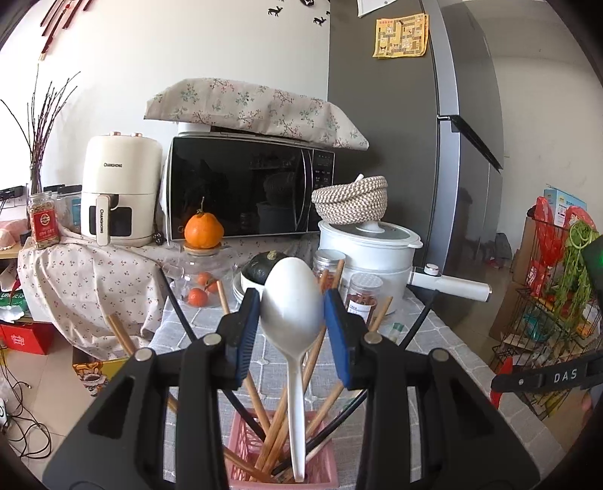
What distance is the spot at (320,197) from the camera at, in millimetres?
It's 472 mm away.
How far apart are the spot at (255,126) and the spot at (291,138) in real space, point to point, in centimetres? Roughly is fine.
11 cm
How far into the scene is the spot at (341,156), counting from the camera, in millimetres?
The camera is 861 mm from the spot at (341,156).
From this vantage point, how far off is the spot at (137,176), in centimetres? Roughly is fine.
Around 47 cm.
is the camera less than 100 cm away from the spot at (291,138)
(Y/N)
Y
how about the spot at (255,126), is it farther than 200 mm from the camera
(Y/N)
Y
